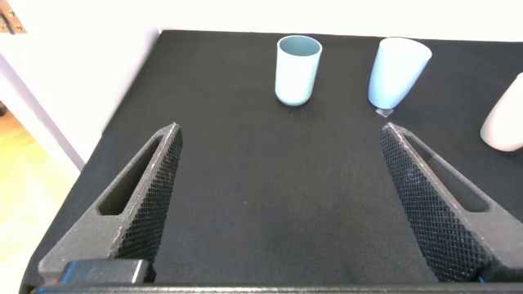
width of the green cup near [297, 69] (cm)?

6.6 cm

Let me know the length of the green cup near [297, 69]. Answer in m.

0.117 m

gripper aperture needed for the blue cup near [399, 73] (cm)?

7.3 cm

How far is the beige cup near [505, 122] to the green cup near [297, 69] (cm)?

31.4 cm

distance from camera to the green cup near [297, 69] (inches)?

16.2 in

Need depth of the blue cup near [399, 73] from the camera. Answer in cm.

40.9 cm

